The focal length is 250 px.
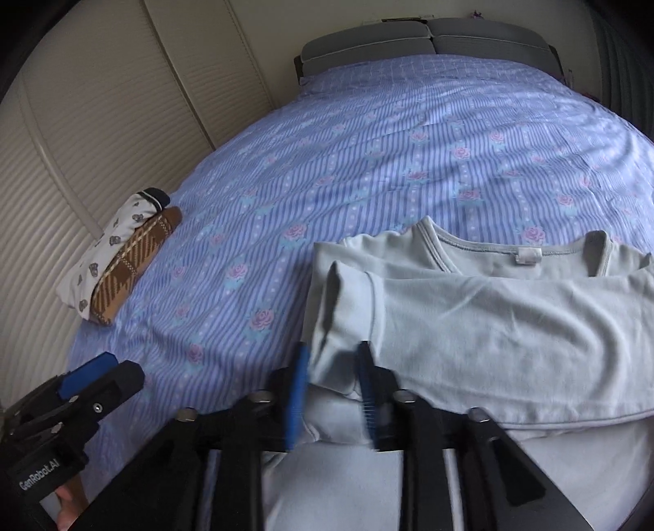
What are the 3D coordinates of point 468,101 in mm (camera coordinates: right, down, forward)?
(280, -366, 356)

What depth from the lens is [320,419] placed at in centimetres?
12.2

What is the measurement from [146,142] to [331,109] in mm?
1030

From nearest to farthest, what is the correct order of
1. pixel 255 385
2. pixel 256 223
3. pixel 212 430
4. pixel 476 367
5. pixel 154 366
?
1. pixel 212 430
2. pixel 476 367
3. pixel 255 385
4. pixel 154 366
5. pixel 256 223

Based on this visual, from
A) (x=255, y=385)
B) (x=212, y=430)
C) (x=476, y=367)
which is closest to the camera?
(x=212, y=430)

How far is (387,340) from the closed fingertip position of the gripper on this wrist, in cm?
3.4

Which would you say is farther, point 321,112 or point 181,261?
point 321,112

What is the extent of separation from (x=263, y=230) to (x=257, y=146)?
34.8cm

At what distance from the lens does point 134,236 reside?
31.6cm

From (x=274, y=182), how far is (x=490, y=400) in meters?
0.31

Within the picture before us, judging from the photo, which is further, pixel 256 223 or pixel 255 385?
pixel 256 223

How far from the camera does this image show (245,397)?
0.250ft

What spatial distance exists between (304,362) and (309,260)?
0.11 metres

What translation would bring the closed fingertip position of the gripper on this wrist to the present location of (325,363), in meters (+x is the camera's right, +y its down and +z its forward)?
(-0.004, 0.008, 0.004)

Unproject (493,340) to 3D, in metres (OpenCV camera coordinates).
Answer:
(0.090, 0.033, 0.116)

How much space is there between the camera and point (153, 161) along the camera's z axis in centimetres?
93.7

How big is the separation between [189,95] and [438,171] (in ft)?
5.22

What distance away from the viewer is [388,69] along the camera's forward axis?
879mm

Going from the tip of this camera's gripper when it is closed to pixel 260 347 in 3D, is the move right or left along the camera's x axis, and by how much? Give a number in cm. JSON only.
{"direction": "left", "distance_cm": 5.0}

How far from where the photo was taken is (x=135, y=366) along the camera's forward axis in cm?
10.3

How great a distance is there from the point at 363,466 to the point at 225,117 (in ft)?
6.13

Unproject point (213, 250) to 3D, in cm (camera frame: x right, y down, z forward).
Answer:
(-13.1, -3.4, 26.1)

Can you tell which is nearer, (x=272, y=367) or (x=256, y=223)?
(x=272, y=367)

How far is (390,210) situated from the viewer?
20.8cm

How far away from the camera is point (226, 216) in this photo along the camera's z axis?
29.2 centimetres

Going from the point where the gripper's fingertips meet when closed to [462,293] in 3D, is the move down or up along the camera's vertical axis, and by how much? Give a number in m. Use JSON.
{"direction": "up", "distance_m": 0.029}

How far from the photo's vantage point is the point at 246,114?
1.52 m
